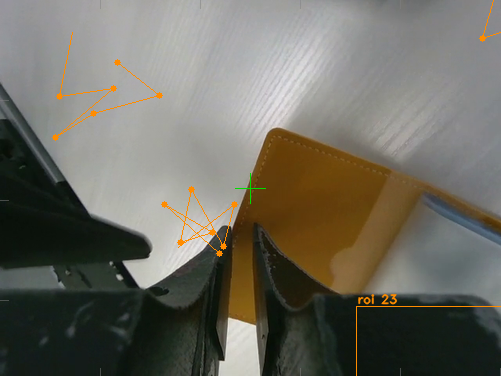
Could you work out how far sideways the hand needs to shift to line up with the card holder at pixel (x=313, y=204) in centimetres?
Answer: Right 3.3 cm
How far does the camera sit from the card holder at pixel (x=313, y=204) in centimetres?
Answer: ~14.2 cm
